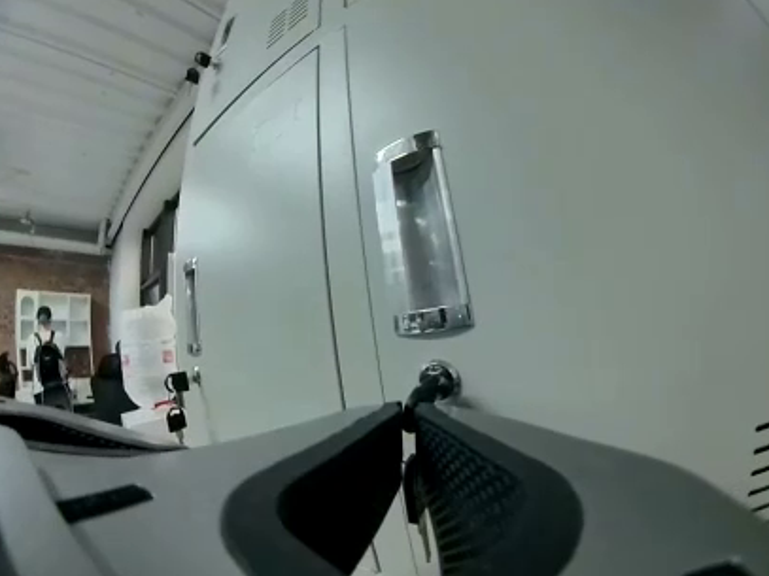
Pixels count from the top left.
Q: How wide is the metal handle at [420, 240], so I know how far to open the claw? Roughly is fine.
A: ~4 cm.
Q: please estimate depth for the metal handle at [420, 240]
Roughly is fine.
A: ~15 cm.
